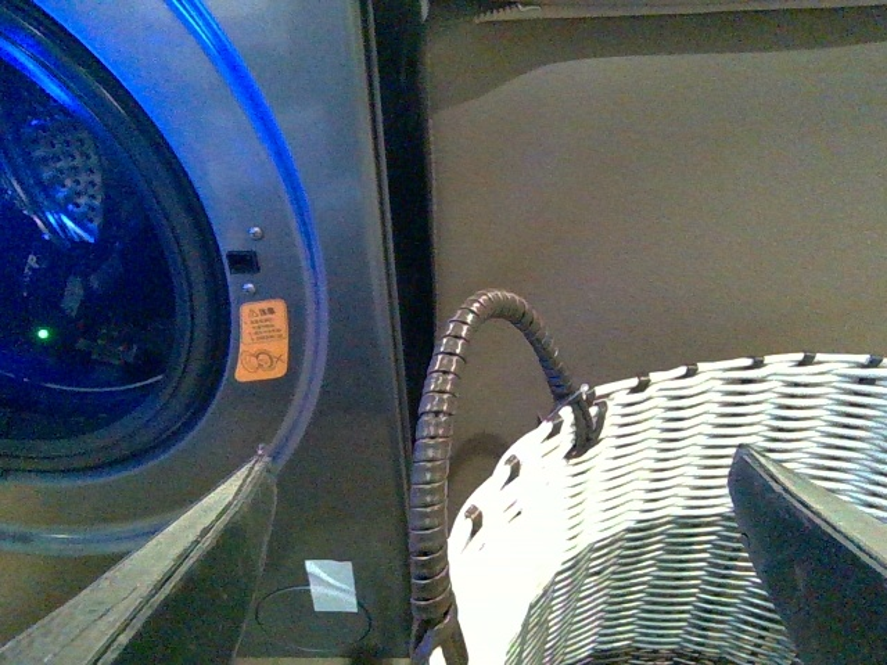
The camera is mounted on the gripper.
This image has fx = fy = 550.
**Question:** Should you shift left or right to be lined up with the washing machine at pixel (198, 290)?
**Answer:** Left, that's it.

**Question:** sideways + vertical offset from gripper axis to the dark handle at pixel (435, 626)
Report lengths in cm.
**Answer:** Go 1.0 centimeters to the left and 8.3 centimeters down.

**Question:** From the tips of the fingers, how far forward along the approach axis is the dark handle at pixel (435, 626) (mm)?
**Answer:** Around 21 millimeters forward.

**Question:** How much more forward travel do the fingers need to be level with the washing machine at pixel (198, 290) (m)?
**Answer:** About 0.247 meters along the axis.

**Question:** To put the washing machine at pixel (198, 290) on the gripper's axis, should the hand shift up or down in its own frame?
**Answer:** It's down in the gripper's frame.

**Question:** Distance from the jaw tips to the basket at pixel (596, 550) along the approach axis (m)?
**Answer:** 0.159 meters forward.

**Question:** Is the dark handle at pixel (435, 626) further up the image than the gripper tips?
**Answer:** No.

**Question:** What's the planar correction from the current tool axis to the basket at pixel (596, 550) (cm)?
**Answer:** To center the basket at pixel (596, 550) on the tool axis, the gripper moves 8.8 centimeters to the right and 22.1 centimeters down.

